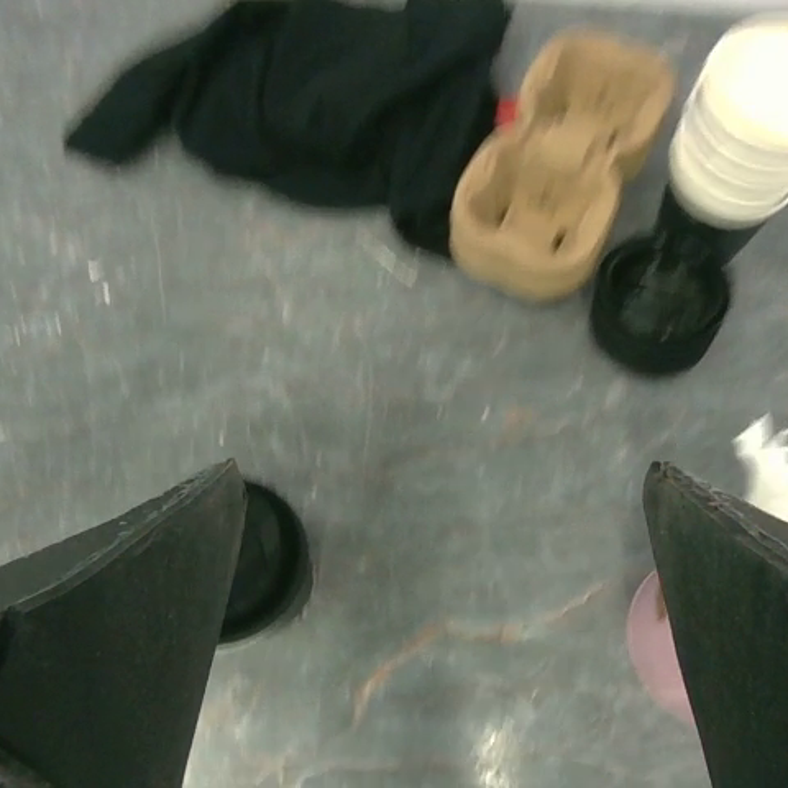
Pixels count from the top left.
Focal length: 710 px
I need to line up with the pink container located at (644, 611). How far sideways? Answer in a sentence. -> The TCP must translate sideways to align with the pink container, by 12.8 cm to the right.
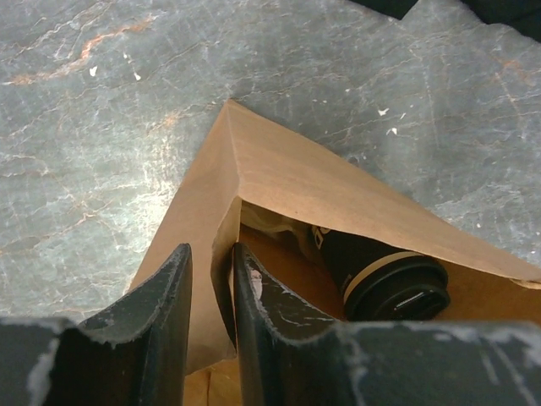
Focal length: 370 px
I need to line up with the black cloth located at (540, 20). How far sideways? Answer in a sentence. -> The TCP must translate sideways to align with the black cloth, by 32.5 cm to the right.
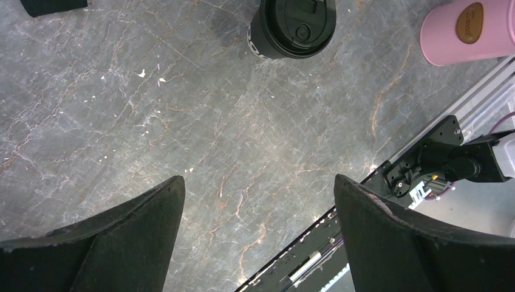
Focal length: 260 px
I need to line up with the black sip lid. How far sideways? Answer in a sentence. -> The TCP must translate sideways to align with the black sip lid, by 4.3 cm to the right.
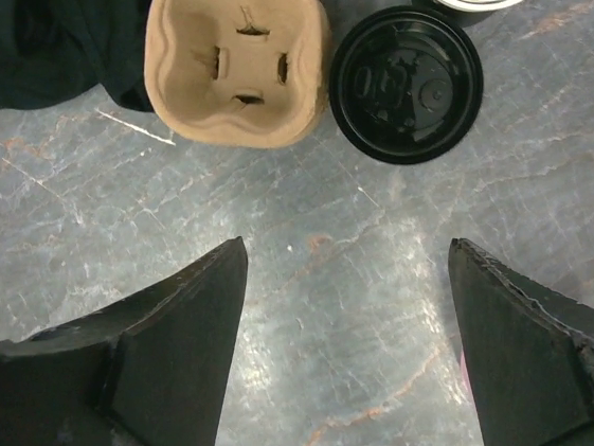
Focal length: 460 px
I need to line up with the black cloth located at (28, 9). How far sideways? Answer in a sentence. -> The TCP must translate sideways to align with the black cloth, by 20.4 cm to the left.
